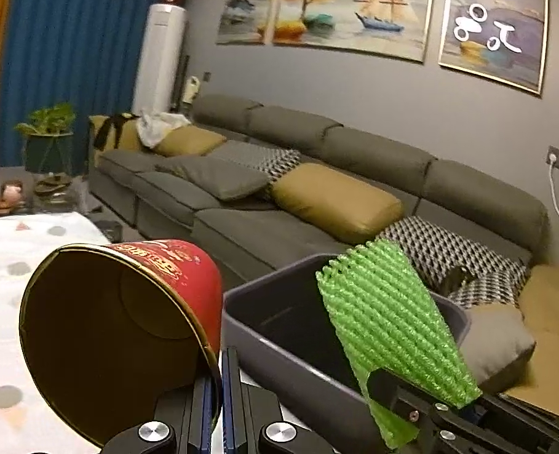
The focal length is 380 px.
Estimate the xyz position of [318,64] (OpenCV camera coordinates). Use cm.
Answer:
(29.1, -107.9, 234.1)

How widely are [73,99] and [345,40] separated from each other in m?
2.279

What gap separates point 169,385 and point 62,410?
48 mm

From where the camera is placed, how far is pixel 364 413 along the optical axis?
260 millimetres

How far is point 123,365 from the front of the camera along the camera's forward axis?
5.67 inches

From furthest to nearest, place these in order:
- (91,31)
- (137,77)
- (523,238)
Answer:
(137,77), (91,31), (523,238)

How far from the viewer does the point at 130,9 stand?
284.9 centimetres

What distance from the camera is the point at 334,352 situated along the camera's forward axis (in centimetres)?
52.8

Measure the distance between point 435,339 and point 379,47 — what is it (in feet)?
7.374

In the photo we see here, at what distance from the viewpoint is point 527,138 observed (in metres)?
1.543

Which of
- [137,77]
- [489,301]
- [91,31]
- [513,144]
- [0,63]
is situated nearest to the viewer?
[489,301]

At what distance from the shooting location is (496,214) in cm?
152.3

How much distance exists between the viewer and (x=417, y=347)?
0.592 ft

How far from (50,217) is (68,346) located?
1.761 feet

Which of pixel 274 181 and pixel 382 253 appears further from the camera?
pixel 274 181

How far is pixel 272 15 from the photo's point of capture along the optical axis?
2539 millimetres

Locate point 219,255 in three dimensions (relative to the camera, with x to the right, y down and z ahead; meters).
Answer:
(-0.250, 0.118, 1.549)

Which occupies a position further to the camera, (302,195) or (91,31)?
(91,31)

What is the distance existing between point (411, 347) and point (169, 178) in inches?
77.73

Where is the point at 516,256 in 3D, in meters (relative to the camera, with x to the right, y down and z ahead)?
(1.080, 0.100, 1.451)

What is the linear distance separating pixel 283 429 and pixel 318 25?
2.648 m

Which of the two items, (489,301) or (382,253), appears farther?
(489,301)

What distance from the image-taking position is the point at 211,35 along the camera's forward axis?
3.004 meters
